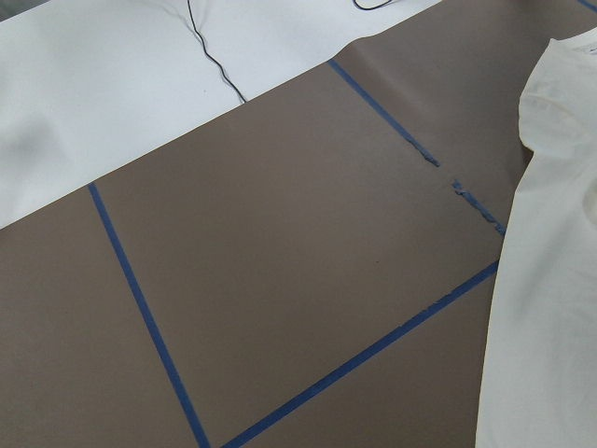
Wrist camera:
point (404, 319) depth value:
47.0 cm
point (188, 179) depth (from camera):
59.1 cm
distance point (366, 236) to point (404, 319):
10.9 cm
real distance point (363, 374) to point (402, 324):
6.9 cm
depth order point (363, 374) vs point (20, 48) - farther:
point (20, 48)
